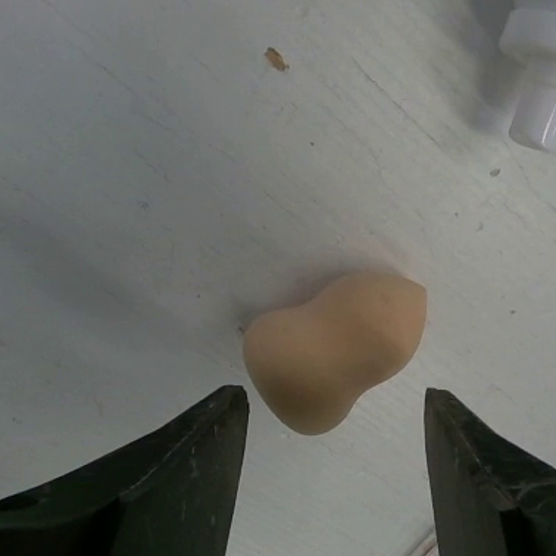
What's the minimum gripper opening that fits around the tan egg-shaped sponge?
A: 0.030 m
B: 0.019 m
C: 0.012 m
D: 0.007 m
Answer: A
Actual length of the tan egg-shaped sponge, please.
A: 0.085 m
B: 0.053 m
Answer: B
From where this photo was taken, how far away is the tan egg-shaped sponge?
A: 0.100 m
B: 0.372 m
C: 0.240 m
D: 0.155 m
Answer: D
